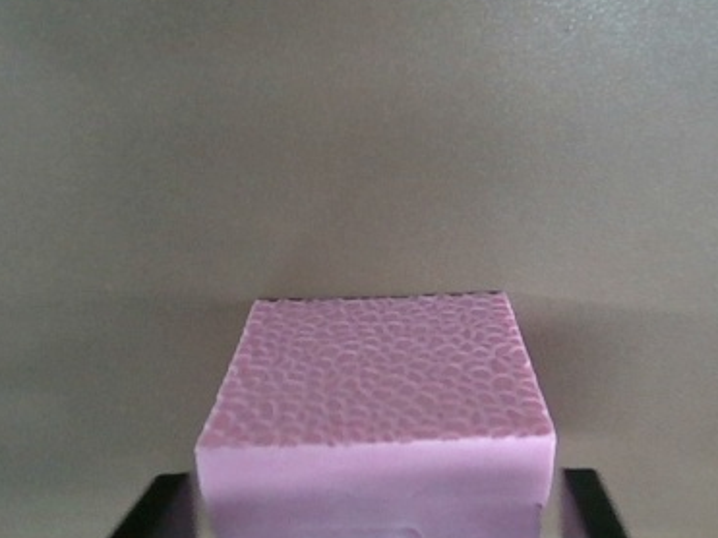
The pale pink foam cube: does the gripper go up or down in its camera picture to point straight at it?
up
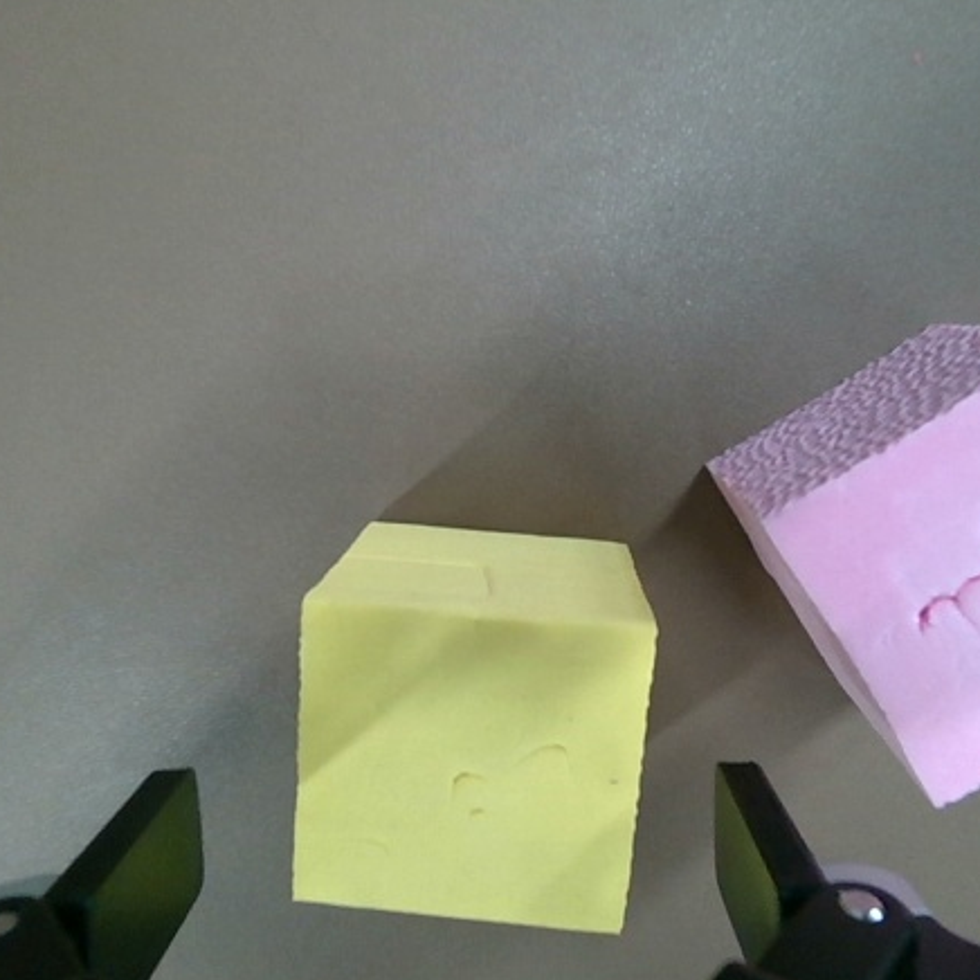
The yellow foam cube located at 477,664: does the gripper go up or down in its camera picture to point straight at it?
up
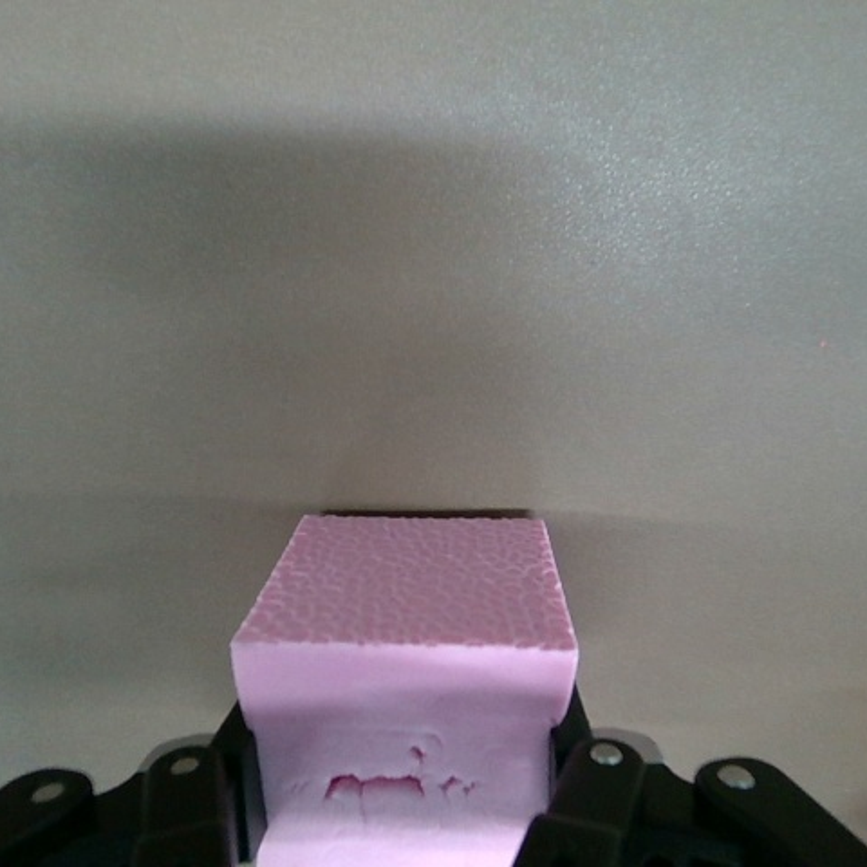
The pale pink foam cube: does the gripper go up or down in its camera picture to point straight at it?
up
